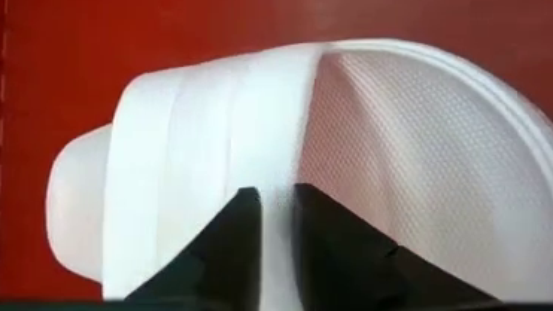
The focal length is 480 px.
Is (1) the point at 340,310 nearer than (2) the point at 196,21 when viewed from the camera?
Yes

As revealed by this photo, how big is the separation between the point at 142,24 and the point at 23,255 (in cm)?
16.3

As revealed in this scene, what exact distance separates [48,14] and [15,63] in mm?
41

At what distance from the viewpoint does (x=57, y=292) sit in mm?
284

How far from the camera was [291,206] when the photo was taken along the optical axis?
0.106 meters

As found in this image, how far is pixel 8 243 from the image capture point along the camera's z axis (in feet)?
0.980

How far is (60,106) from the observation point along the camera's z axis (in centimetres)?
29.7

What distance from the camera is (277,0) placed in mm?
248

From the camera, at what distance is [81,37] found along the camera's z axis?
0.297 metres

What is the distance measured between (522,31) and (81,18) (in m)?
0.249

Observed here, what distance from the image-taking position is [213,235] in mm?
79

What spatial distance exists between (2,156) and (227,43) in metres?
0.175

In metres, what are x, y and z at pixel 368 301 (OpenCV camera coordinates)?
(0.011, 0.018, 0.063)

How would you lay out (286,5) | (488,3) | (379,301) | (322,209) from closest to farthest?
1. (379,301)
2. (322,209)
3. (488,3)
4. (286,5)

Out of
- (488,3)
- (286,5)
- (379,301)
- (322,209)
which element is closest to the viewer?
(379,301)

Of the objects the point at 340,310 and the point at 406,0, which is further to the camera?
the point at 406,0

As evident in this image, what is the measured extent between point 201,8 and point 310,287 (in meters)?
0.212

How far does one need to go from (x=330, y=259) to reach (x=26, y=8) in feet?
1.060

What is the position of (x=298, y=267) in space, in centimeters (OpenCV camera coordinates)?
(0.4, 2.2, 9.7)

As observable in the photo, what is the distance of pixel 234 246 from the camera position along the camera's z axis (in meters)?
0.075

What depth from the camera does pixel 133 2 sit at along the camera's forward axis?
28.5cm

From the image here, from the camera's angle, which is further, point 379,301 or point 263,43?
point 263,43

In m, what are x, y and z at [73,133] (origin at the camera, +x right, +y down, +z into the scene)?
(-0.127, -0.014, 0.292)
